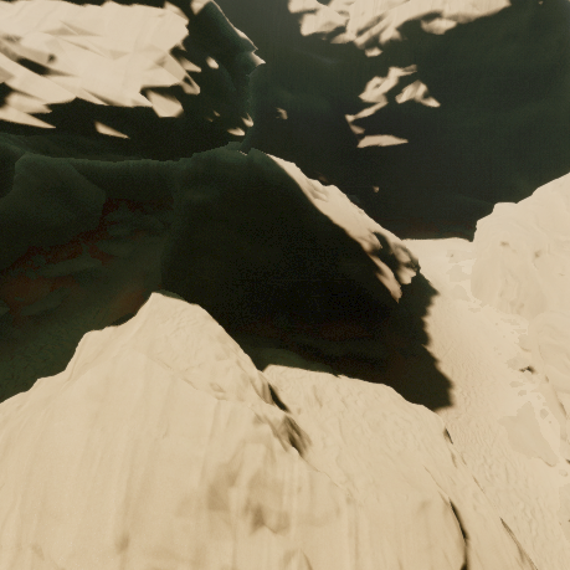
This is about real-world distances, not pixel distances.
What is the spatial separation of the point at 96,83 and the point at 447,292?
32731 millimetres

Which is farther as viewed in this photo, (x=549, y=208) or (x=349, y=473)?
(x=549, y=208)

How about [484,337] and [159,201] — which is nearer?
[484,337]

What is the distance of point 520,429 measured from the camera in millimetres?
21481

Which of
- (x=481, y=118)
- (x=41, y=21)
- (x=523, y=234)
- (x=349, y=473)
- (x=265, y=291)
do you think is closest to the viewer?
(x=349, y=473)

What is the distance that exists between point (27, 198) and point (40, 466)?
78.6 feet

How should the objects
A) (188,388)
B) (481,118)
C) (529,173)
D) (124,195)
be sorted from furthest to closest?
(529,173) > (481,118) > (124,195) > (188,388)

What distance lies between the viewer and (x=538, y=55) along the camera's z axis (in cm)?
5440

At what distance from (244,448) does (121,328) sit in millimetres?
6993

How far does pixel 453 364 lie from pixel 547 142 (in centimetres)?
5353

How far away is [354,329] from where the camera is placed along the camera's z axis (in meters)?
27.3

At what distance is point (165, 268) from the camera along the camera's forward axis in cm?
2690

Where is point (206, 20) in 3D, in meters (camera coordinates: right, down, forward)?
(-3.38, -11.60, 17.64)

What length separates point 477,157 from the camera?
2303 inches

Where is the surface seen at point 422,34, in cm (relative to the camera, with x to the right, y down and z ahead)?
(1792, -3247, 5011)

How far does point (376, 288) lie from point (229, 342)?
14.7 meters

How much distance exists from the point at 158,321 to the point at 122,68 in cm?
937

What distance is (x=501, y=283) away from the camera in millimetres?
32758

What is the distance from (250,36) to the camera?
169 feet

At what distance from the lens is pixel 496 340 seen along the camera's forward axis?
29.3m

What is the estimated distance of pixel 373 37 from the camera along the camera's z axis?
2068 inches

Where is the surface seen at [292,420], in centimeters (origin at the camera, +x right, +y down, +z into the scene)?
(26, 407, 1199)

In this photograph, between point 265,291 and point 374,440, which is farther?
point 265,291
